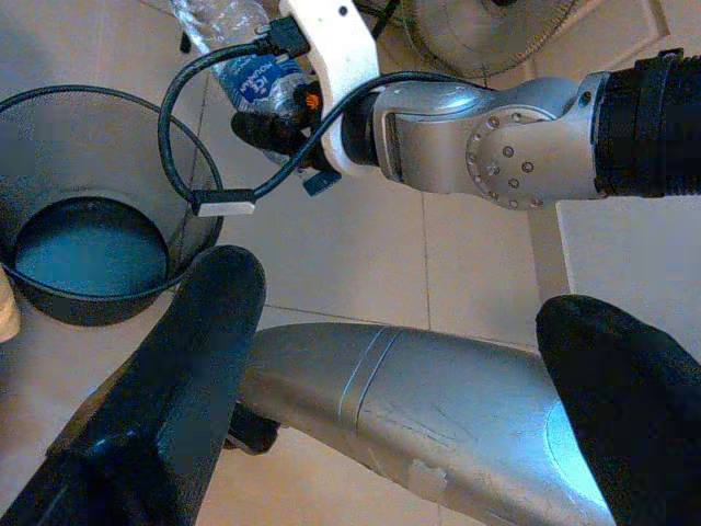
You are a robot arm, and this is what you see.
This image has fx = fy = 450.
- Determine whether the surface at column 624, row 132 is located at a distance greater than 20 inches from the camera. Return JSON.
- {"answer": false}
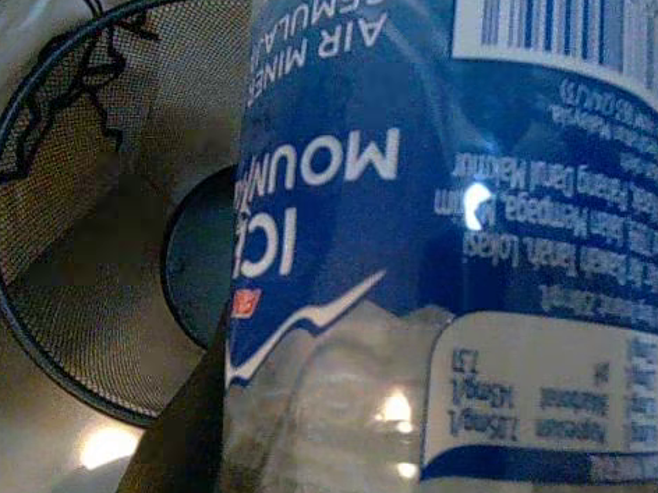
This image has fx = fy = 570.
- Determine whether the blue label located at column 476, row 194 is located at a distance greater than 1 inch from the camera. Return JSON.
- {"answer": true}
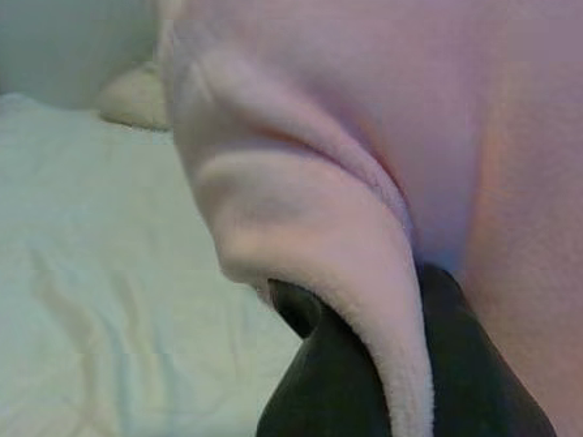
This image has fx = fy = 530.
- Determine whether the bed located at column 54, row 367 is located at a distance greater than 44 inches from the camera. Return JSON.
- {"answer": false}
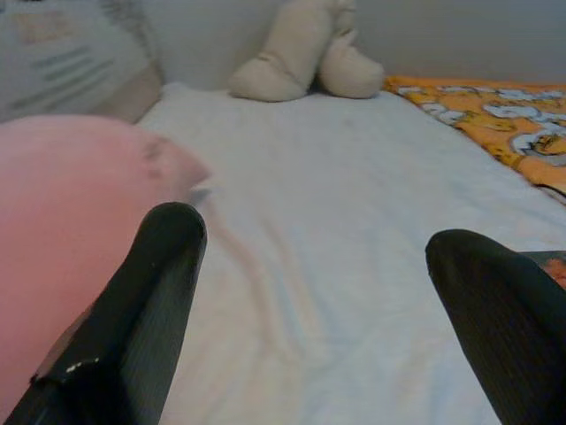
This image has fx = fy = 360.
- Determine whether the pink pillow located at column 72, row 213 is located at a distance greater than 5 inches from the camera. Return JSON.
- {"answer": true}
